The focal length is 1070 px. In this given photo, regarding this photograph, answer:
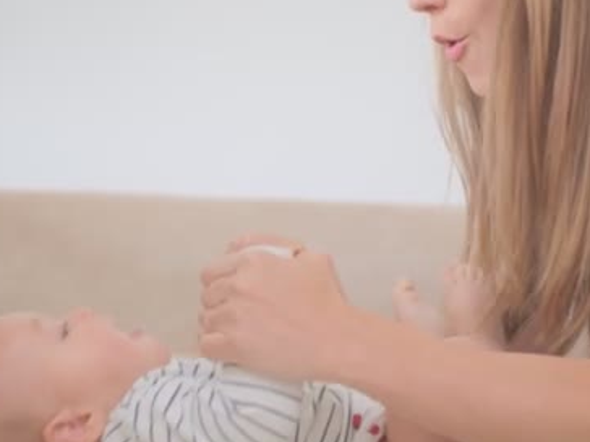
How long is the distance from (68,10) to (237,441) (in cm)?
129

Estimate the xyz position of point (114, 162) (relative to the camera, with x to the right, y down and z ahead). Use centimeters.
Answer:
(-34, -11, 200)

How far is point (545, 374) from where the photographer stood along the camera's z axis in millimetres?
756

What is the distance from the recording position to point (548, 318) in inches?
40.4

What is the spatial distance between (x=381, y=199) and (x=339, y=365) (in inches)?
51.2

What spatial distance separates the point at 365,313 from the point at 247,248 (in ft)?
0.48

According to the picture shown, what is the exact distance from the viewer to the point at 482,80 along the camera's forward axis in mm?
1048

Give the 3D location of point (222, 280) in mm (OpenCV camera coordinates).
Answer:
(-57, 47, 840)

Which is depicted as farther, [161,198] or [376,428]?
[161,198]

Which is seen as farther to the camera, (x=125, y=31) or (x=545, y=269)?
(x=125, y=31)

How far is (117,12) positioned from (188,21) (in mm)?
131

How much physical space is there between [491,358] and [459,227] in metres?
0.96

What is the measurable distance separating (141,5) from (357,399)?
1.17 metres

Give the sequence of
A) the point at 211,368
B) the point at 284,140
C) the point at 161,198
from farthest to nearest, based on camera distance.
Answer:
the point at 284,140, the point at 161,198, the point at 211,368

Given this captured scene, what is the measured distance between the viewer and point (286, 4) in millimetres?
1998

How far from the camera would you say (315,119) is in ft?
6.67

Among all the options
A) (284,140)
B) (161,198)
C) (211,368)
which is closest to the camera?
(211,368)

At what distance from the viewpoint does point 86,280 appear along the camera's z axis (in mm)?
1608

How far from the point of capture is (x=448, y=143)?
50.1 inches

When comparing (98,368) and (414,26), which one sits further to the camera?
(414,26)

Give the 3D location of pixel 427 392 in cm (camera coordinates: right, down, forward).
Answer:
(9, 12, 76)

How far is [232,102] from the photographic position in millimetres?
2018

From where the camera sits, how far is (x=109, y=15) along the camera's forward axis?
6.44 feet
